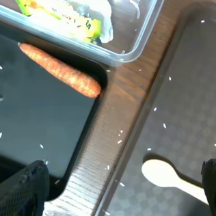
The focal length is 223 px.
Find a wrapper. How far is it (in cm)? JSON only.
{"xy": [55, 13], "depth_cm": 28.7}
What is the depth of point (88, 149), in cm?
32.0
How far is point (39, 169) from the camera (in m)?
0.090
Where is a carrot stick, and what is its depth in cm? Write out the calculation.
Position in the image: (61, 72)
Edges: (19, 47), (100, 93)
Span in the image = √((100 − 19)² + (93 − 47)²) = 93 px
True span ≈ 13.2 cm
Distance from the camera = focal length × true span / span in the image = 223 × 13.2 / 93 = 31.7 cm
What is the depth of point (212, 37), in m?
0.346
